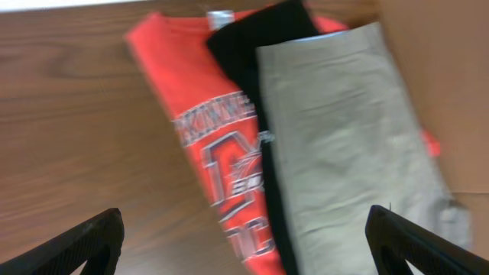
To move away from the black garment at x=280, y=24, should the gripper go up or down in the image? down
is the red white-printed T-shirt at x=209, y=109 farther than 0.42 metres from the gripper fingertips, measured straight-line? no
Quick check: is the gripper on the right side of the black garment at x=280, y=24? no
